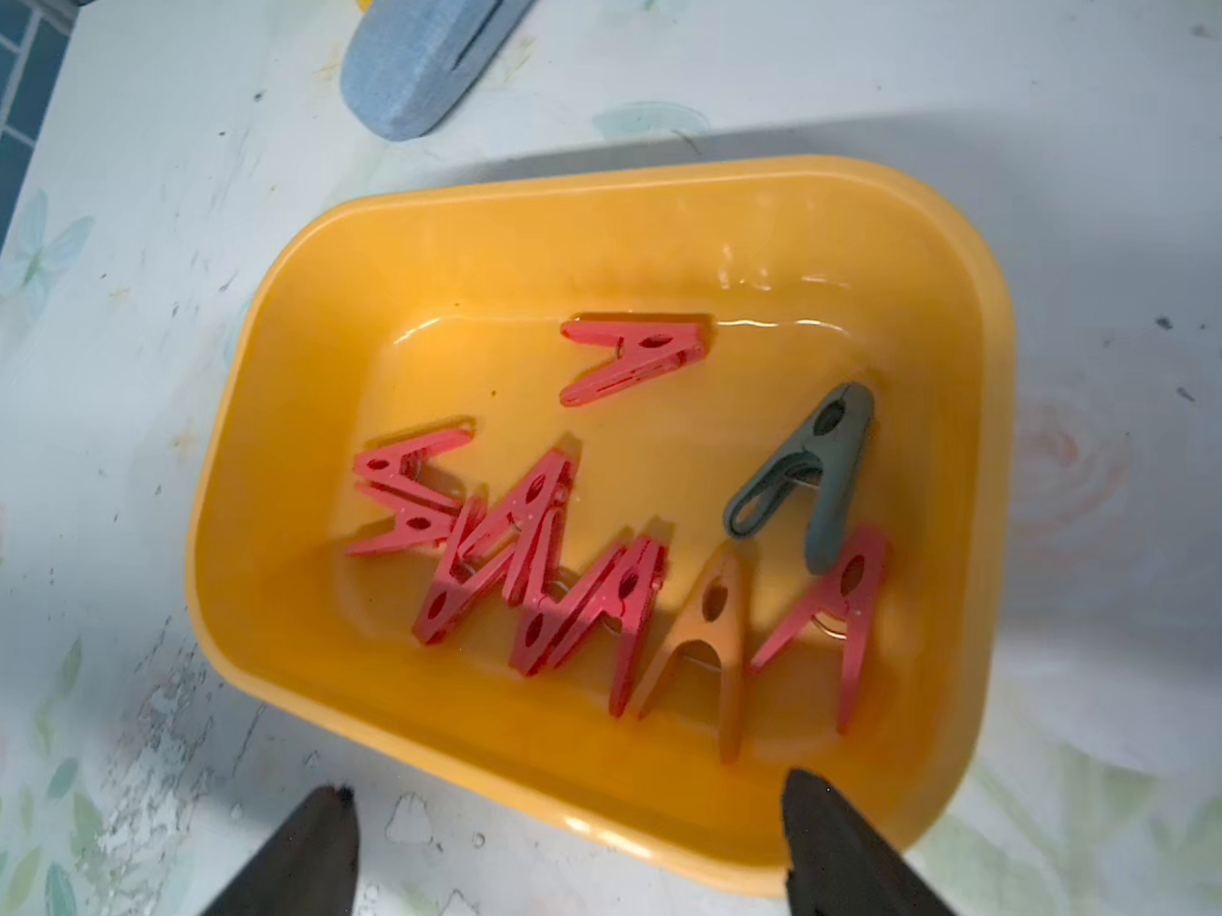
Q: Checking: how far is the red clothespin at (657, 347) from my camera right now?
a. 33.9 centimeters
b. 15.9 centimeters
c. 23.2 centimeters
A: c
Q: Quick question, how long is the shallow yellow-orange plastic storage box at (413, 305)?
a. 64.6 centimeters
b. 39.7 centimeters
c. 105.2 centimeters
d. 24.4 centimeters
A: d
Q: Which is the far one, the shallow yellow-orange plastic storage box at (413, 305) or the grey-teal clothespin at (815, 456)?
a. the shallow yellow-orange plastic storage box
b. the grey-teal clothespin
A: a
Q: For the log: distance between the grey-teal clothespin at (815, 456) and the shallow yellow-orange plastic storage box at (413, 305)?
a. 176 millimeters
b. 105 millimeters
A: a
